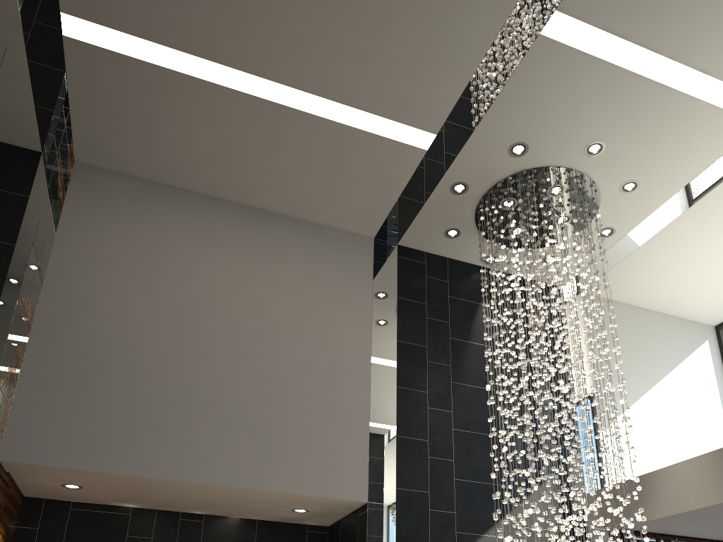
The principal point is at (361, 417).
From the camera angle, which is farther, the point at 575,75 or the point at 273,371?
the point at 273,371

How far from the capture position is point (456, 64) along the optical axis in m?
5.00

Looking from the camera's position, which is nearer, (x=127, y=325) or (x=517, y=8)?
(x=517, y=8)

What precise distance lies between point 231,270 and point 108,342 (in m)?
1.46

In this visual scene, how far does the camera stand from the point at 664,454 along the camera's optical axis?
7.52 meters

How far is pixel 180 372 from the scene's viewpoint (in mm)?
5721

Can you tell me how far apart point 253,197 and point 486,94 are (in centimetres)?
260

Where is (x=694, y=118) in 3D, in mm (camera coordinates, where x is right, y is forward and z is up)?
(2970, 5431, 2662)

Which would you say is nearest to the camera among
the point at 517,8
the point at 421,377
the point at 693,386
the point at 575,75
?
the point at 517,8

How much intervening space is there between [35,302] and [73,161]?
64.7 inches

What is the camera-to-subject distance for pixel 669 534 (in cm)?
697

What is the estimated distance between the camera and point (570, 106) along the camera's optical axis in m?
5.34

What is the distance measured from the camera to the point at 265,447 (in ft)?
18.9

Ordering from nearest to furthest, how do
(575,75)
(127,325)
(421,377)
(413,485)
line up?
(575,75) → (127,325) → (413,485) → (421,377)

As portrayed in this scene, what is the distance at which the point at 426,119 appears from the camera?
217 inches

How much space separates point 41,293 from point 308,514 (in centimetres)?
332

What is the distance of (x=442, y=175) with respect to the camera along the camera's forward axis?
20.2 feet

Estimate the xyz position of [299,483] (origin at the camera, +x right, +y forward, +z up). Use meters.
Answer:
(-0.58, 5.76, -0.63)

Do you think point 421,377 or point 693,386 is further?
point 693,386

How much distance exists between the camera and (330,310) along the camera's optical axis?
21.4 feet

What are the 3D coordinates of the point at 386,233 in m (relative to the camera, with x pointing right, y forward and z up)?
(0.29, 7.01, 2.11)

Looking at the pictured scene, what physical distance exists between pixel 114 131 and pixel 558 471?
5.16 metres

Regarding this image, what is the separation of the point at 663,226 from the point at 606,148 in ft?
4.90
